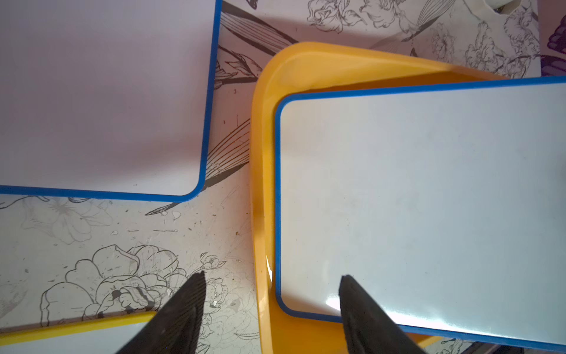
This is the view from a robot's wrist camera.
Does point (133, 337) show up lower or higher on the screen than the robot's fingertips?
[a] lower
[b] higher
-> a
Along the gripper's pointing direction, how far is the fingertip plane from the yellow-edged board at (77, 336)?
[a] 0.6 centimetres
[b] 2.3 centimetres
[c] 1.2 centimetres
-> b
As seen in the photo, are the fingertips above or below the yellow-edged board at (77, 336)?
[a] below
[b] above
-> b
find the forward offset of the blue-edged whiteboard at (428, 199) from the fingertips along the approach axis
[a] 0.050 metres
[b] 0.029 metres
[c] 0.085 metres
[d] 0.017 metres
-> c
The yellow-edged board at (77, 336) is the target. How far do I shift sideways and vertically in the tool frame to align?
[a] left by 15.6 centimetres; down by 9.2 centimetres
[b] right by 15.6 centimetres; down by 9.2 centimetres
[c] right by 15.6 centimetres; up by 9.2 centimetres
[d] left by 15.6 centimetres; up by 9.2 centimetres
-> a
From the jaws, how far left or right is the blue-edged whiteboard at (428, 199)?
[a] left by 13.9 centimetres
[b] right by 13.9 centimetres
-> b
